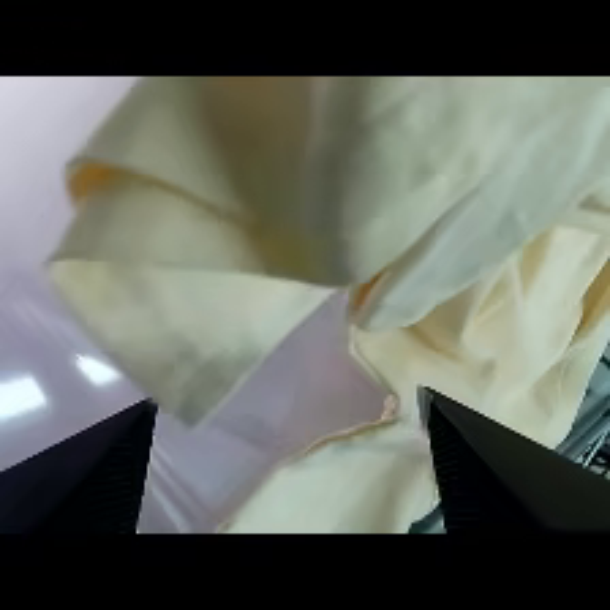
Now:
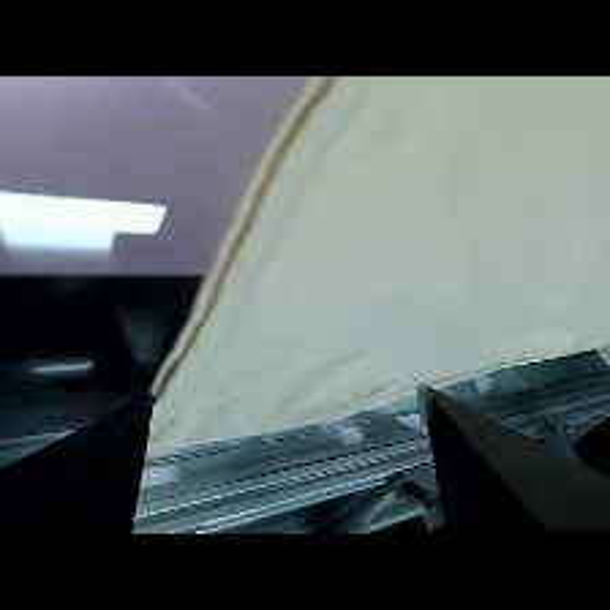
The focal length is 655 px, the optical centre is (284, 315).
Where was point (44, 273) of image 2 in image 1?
out of view
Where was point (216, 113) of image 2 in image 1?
out of view
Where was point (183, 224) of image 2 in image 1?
out of view
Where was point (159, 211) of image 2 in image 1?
out of view
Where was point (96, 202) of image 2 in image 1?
out of view
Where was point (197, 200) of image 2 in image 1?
out of view
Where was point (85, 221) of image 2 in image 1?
out of view
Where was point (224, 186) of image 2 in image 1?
out of view
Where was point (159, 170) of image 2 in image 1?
out of view
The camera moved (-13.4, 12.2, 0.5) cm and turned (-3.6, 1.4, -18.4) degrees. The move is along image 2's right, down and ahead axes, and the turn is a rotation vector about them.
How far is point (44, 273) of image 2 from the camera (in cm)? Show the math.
Match in image 1: out of view, so can't triangulate
Depth ≈ 19.1 cm
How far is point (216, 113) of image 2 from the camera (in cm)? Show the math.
Match in image 1: out of view, so can't triangulate
Depth ≈ 17.4 cm
